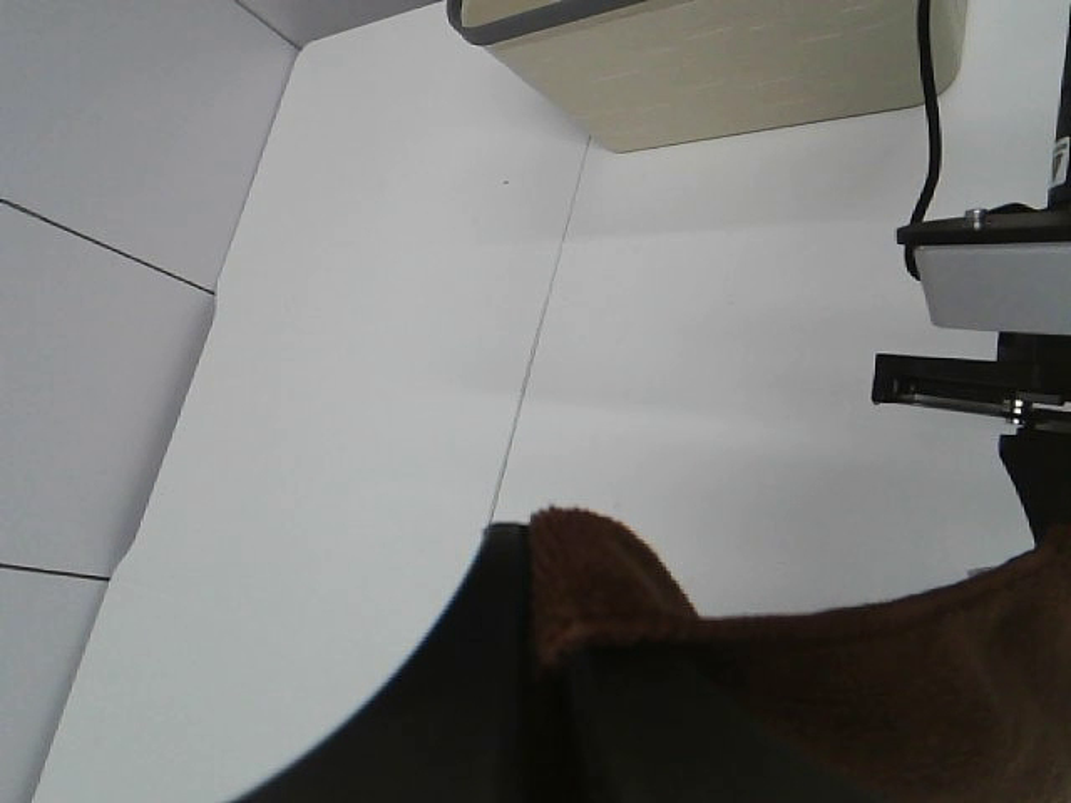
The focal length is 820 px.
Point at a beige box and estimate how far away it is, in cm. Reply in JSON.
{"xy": [720, 69], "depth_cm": 61.6}
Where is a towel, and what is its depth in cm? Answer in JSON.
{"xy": [620, 577], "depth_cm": 9.8}
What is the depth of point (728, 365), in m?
0.645
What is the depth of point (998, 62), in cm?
59.3
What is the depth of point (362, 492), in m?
0.845
